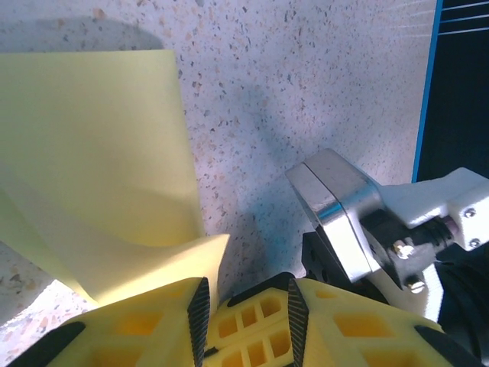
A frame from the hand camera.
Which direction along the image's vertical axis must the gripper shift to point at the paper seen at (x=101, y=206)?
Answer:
Up
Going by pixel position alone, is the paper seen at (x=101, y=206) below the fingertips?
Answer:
No
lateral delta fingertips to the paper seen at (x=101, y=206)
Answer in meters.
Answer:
Left by 0.051 metres
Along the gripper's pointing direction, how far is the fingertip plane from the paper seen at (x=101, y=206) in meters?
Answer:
0.018 metres
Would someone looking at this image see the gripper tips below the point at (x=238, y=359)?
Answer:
No
